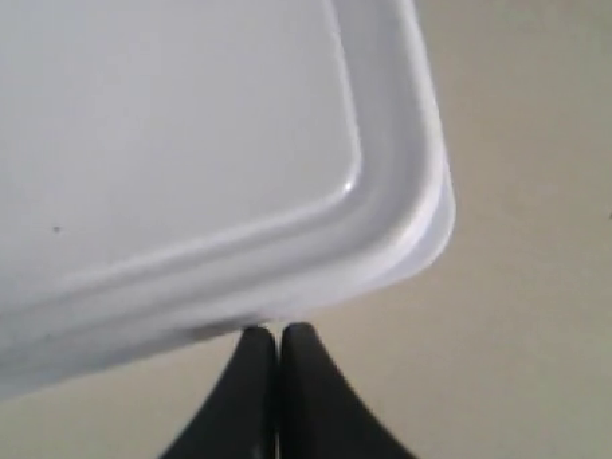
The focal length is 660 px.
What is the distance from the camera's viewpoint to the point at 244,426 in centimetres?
8.4

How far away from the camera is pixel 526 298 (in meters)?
0.181

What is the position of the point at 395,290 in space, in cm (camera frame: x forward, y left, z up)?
(18.4, -2.4, -1.7)

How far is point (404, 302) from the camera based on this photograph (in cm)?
18.3

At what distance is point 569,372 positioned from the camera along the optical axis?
175 millimetres

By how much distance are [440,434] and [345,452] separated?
0.104 metres

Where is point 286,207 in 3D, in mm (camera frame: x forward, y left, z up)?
(188, 6, 6)

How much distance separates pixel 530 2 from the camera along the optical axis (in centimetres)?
20.5

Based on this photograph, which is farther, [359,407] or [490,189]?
[490,189]

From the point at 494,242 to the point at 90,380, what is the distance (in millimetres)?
118

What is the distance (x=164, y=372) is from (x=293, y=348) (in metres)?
0.088

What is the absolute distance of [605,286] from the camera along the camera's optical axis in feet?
0.593

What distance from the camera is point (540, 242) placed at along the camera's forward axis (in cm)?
18.5

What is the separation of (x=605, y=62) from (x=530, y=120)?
29 mm

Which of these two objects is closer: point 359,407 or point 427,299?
point 359,407

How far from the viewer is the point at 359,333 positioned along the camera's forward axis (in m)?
0.182

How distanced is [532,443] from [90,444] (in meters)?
0.114

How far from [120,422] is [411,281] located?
0.088 meters

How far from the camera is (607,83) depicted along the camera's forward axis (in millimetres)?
196

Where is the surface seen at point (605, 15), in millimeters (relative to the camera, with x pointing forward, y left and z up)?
(202, -90, 65)
